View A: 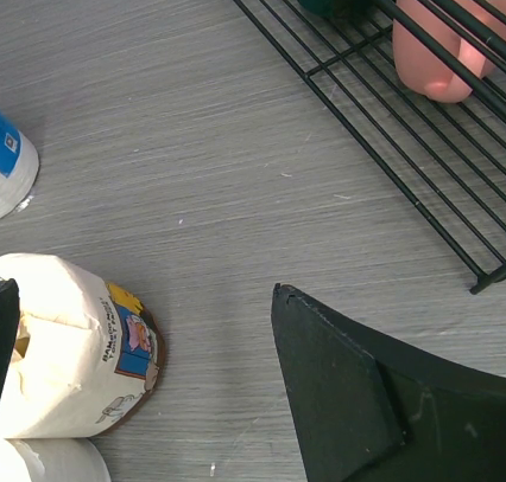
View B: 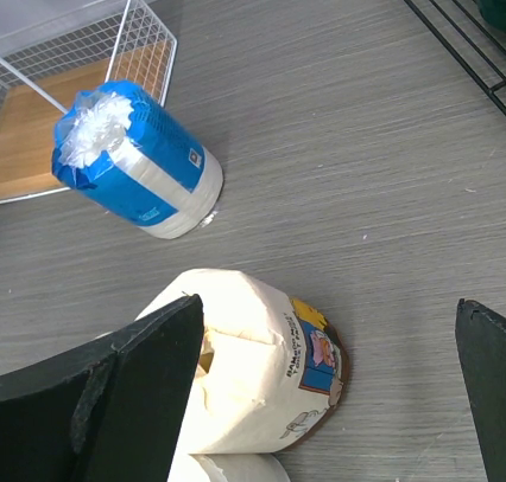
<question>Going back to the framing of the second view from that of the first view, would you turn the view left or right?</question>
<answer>Left.</answer>
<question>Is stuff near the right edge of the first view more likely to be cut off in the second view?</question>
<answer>Yes.</answer>
